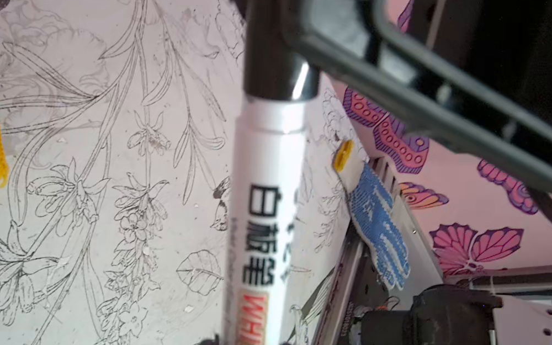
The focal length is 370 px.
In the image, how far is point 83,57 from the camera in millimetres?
255

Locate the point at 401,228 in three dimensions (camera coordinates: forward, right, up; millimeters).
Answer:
(650, 206, -87)

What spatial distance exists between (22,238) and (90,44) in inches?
5.40

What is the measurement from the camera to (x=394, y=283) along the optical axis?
56.2 centimetres

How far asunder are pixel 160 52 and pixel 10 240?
184mm

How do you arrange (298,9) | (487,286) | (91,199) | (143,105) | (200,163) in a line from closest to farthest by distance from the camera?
1. (298,9)
2. (91,199)
3. (143,105)
4. (200,163)
5. (487,286)

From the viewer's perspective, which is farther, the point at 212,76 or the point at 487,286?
the point at 487,286

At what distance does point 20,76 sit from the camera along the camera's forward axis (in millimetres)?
219

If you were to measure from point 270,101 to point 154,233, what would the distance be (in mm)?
237

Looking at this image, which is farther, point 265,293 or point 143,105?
point 143,105

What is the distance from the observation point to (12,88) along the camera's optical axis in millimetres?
214

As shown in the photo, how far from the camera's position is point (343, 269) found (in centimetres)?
48.3

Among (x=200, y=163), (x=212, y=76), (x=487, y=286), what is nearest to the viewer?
(x=200, y=163)

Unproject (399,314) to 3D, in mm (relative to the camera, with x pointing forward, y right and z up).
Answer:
(429, 133, -145)

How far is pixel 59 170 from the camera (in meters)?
0.228

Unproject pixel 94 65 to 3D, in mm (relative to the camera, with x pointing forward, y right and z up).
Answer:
(262, -135, 74)

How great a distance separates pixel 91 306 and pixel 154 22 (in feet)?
0.724

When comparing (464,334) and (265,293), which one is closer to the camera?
(265,293)

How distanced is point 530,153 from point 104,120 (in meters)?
0.255

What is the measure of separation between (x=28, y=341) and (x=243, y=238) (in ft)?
0.646

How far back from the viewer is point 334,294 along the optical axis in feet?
1.490

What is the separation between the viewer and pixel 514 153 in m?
0.074

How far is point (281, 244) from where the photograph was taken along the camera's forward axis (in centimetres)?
7.0
